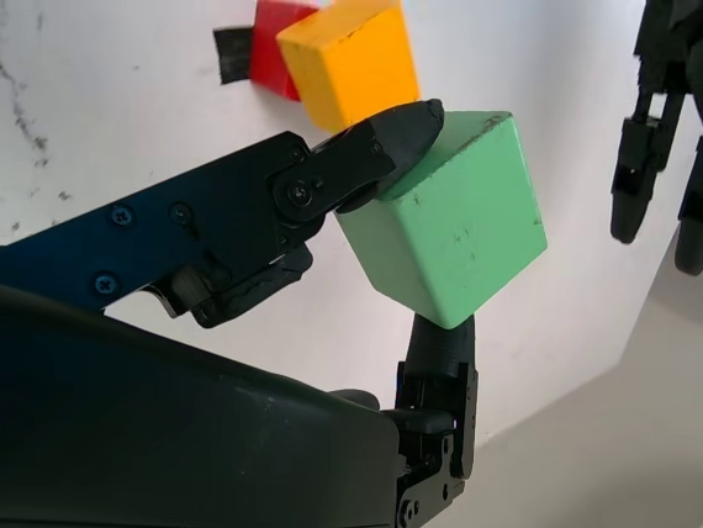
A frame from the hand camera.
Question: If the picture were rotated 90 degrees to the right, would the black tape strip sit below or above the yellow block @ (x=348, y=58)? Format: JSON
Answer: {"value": "above"}

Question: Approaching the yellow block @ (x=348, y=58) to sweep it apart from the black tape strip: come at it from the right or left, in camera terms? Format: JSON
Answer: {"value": "left"}

